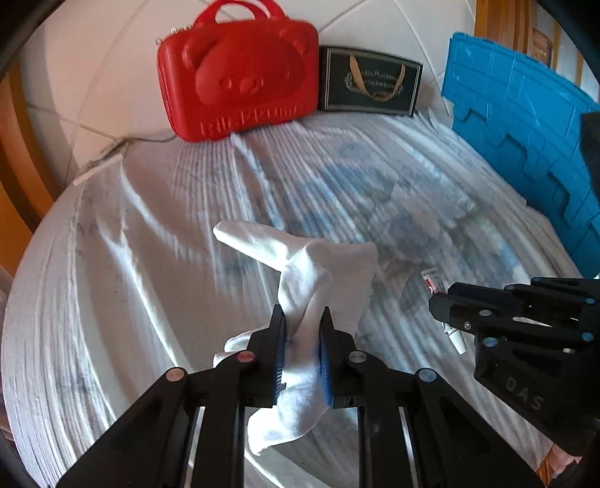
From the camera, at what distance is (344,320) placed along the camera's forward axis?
12.6 centimetres

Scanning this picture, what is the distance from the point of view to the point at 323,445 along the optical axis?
4.57 inches

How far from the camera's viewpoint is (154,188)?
0.29 metres

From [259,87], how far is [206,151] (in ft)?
0.47

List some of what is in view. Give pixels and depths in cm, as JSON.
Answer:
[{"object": "white sock", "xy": [319, 285], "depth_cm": 11.2}]

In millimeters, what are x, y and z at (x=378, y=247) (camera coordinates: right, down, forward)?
(81, -6, 225)

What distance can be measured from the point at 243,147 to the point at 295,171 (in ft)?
0.37

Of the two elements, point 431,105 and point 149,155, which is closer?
point 149,155

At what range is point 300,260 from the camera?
0.379 ft

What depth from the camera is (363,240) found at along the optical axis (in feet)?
0.76

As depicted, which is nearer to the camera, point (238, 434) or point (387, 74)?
point (238, 434)

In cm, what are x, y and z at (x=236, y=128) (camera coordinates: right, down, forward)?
(-11.2, -22.4, 36.2)

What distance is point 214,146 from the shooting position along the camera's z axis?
36.5 centimetres

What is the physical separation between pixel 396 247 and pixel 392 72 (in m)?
0.49

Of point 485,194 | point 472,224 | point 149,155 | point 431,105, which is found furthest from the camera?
point 431,105

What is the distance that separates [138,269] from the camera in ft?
0.64

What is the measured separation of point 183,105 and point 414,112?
0.61 m

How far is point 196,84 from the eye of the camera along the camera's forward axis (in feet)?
0.85
